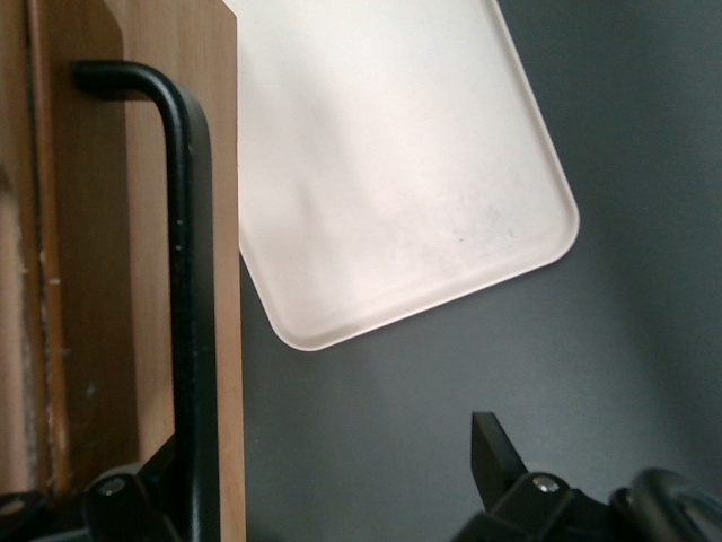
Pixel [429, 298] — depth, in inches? Approximately 14.6 in.
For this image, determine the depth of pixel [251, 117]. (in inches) Somewhere near 14.8 in.
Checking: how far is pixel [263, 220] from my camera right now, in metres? Somewhere near 0.385 m.
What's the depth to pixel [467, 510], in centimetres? I'd estimate 38.6 cm.
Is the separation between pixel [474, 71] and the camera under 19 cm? no
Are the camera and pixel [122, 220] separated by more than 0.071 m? yes
